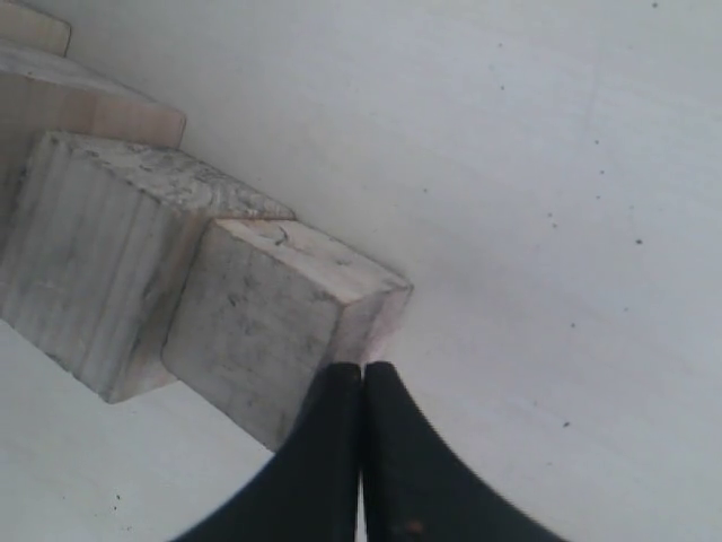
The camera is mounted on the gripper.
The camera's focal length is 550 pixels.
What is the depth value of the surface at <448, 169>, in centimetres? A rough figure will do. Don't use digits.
fourteen centimetres
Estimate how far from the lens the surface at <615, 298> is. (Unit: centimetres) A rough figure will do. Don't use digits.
thirteen centimetres
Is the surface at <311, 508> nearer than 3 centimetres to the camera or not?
no
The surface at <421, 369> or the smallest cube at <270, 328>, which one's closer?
the smallest cube at <270, 328>
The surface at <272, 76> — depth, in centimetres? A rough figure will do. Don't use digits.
sixteen centimetres
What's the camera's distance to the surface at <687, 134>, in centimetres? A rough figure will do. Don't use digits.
twelve centimetres
